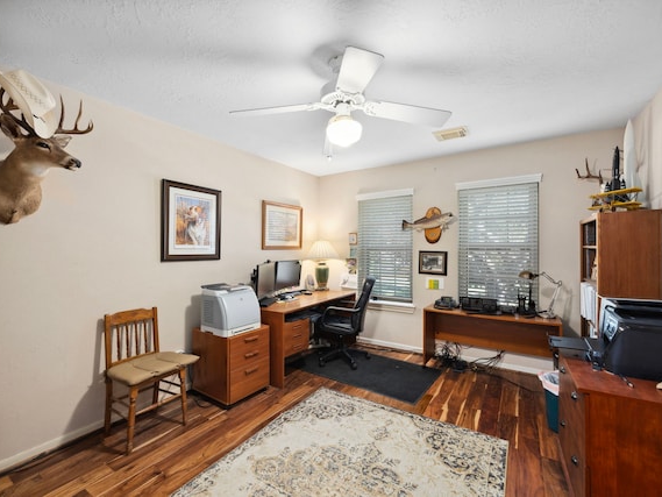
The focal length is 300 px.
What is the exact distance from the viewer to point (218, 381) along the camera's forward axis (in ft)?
8.50

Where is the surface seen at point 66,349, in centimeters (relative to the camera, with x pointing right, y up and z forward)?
(-184, -71, 208)

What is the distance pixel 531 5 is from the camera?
4.53ft

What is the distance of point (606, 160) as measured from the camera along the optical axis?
2855mm

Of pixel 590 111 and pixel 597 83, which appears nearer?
pixel 597 83

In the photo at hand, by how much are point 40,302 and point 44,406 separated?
703mm

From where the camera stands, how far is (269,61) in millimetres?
1782

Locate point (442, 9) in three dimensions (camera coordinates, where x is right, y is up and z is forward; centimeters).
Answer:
(52, 111, 140)

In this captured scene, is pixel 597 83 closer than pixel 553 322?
Yes

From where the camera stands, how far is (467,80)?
6.58ft

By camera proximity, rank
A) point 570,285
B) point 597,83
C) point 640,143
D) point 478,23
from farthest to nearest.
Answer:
point 570,285 > point 640,143 > point 597,83 > point 478,23

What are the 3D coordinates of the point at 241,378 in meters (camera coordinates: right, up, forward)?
(-0.78, -1.13, 2.61)

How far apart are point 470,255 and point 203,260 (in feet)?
9.73

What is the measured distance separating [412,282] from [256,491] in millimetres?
2859

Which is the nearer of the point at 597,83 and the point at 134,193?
the point at 597,83

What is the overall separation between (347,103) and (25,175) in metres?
1.96

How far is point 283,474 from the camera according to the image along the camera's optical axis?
1803 millimetres

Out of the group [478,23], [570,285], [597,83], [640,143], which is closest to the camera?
[478,23]

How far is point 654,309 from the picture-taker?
5.17ft

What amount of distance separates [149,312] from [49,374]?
0.69m

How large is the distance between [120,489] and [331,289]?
10.1 ft

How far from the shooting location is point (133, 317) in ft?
7.83

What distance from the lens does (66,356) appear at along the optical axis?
2084 millimetres
